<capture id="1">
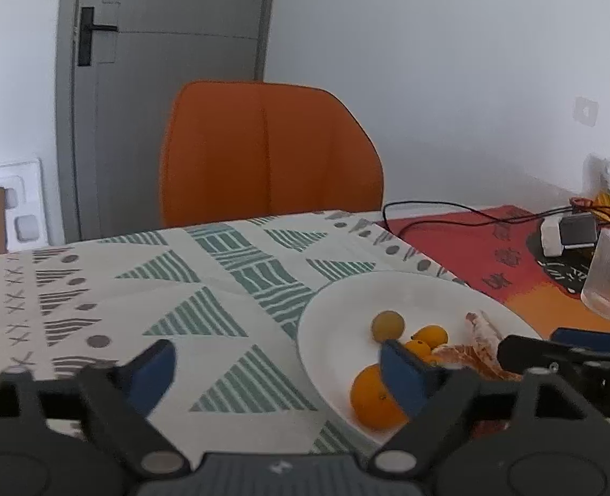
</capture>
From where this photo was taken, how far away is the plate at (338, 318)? 29.8 centimeters
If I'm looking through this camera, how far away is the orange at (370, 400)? 21.7 centimeters
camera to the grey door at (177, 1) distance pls 129.2 centimeters
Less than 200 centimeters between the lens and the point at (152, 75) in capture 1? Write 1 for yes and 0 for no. 1
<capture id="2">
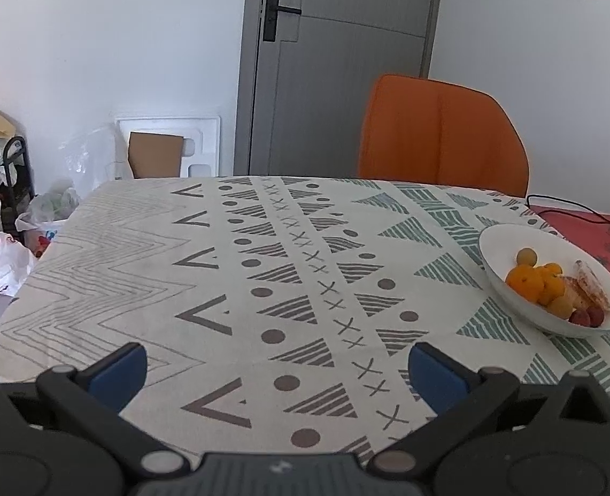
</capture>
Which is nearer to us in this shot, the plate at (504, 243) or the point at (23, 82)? the plate at (504, 243)
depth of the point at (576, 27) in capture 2 85.9 centimeters
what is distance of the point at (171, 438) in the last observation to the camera 21.3 centimeters
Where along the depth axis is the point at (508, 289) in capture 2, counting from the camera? 34.0 centimeters
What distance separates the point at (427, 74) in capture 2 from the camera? 173.2 centimeters
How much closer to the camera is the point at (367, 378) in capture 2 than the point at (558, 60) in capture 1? 37.6 centimeters
